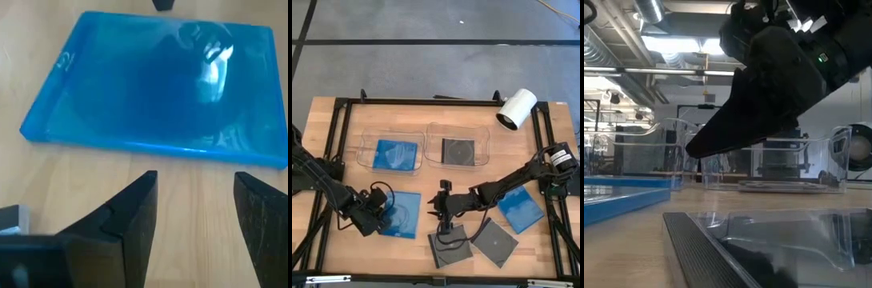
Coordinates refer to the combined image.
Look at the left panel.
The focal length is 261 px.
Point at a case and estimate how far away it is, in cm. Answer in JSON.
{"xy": [158, 89], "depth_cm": 19.9}
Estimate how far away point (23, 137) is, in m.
0.180
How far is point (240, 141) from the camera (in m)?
0.174
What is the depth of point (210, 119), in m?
0.184
